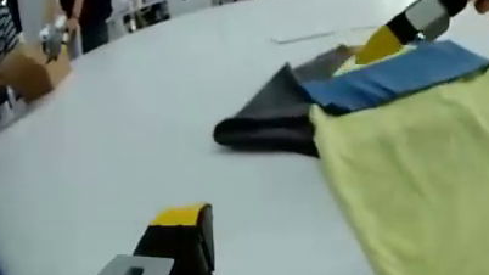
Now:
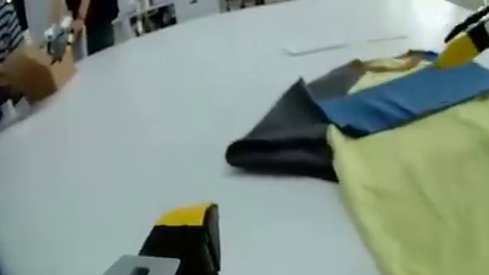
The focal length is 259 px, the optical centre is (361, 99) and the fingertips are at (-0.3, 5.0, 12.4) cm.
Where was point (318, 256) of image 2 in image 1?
[299, 226]
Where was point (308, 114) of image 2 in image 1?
[293, 96]
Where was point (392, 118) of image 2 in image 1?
[374, 98]
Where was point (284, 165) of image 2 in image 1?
[269, 142]
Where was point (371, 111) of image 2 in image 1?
[355, 91]
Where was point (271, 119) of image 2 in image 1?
[258, 101]
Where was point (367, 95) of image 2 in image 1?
[352, 77]
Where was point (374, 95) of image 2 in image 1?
[358, 77]
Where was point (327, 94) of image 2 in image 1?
[313, 77]
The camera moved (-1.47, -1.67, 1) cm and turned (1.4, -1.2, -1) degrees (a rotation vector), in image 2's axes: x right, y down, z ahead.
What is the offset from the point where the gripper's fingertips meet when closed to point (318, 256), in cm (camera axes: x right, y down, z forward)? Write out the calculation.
Match in image 1: (299, 226)
Lens distortion: too large to triangulate
Depth by eye: about 17.7 cm
Right of the camera: about -3.5 cm
Down from the camera: about 12.5 cm
Offset = (right, down, depth) - fingertips = (-3.5, 12.5, 17.7) - (-0.3, 5.0, 12.4) = (-3.2, 7.5, 5.3) cm
Between the fingers? no
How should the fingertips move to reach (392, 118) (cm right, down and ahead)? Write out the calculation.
Match in image 1: (374, 98)
Lens distortion: small
Corrected for the turn = (374, 98) rotated by (-1.4, 1.2, 1) degrees = (379, 105)
Disparity in x = 379 - 392 = -13 px
Pixels from centre = 379 - 361 = 18 px
Depth = (focal length * move right - pixels from centre * move ahead) / disparity = (259 * (-1.47) - 18 * 1) / (-13) = (-380.73 - 18) / (-13) = -398.73 / (-13) = 30.7 cm
Right of the camera = (x - centre x) * depth / focal length = (392 - 361) * 30.7 / 259 = 3.7 cm
Down from the camera = (y - centre y) * depth / focal length = (118 - 99) * 30.7 / 259 = 2.3 cm
Offset = (right, down, depth) - fingertips = (3.7, 2.3, 30.7) - (-0.3, 5.0, 12.4) = (4.0, -2.7, 18.3) cm
Between the fingers? no
